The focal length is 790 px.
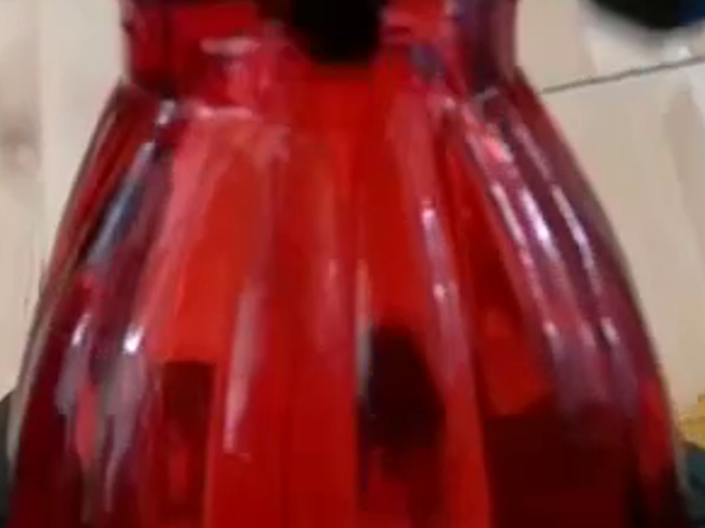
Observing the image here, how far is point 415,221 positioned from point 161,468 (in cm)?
2.9

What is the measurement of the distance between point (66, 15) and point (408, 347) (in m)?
0.447

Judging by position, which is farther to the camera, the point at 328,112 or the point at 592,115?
the point at 592,115

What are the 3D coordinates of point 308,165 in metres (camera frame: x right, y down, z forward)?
(-0.004, -0.008, 0.063)

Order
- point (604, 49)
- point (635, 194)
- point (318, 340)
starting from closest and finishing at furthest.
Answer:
point (318, 340) → point (635, 194) → point (604, 49)

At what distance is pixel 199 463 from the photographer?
0.062 metres

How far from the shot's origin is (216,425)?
0.203 feet

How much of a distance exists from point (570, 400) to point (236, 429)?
0.027 m

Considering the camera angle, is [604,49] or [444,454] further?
[604,49]

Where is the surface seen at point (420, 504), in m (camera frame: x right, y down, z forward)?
(0.005, 0.019, 0.064)

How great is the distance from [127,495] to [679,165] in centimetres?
32.9

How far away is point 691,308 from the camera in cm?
32.7

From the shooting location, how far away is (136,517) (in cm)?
6.2

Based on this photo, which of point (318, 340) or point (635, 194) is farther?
point (635, 194)

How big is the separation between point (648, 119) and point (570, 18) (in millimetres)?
100

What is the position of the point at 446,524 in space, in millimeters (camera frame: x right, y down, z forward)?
(7, 21, 65)

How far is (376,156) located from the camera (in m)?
0.064

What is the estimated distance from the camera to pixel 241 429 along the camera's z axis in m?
0.062

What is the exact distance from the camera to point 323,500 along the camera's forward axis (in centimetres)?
6.3

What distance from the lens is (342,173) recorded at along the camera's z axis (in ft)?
0.208

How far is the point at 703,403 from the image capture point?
29.1cm

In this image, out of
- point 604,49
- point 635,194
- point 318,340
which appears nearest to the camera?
point 318,340

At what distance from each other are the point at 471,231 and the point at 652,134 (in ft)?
1.030
